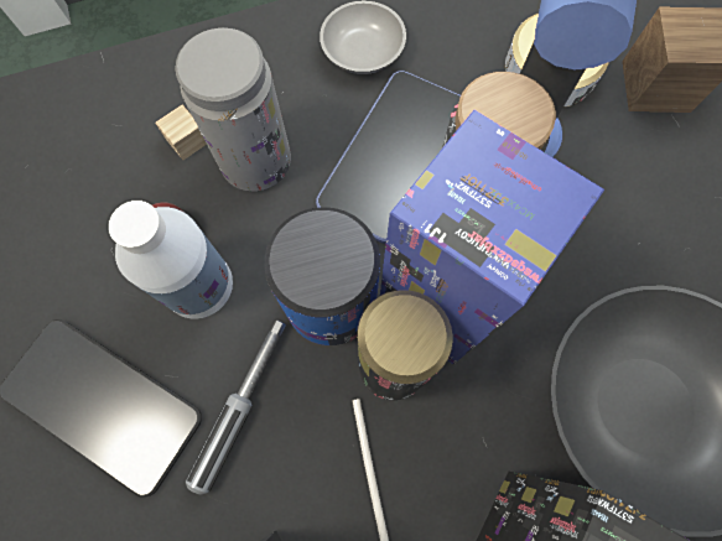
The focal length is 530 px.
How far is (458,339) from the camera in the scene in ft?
1.160

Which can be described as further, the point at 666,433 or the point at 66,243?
the point at 66,243

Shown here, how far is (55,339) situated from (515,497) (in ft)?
1.199

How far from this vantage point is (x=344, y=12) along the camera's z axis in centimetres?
50.8

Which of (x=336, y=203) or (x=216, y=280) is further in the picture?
(x=336, y=203)

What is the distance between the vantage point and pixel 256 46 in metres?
0.356

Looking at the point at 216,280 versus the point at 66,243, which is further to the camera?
the point at 66,243

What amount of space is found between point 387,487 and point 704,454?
0.233 metres

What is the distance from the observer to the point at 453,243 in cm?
24.7

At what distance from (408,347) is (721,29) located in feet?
1.267

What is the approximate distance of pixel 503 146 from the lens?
0.263 metres

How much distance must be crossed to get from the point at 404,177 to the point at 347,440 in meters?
0.223

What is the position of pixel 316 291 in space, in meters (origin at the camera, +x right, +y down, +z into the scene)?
(-0.028, 0.013, 0.328)

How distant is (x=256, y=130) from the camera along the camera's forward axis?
385 millimetres

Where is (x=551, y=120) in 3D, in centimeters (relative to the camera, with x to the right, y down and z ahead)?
(11.5, -9.1, 32.6)

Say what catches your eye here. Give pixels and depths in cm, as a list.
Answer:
- bottle (170, 259): 33.9 cm
- can (401, 343): 29.4 cm
- screwdriver (229, 421): 39.2 cm
- box (483, 228): 25.0 cm

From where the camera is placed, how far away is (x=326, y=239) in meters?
0.339

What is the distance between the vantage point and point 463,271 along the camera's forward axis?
25.2 centimetres
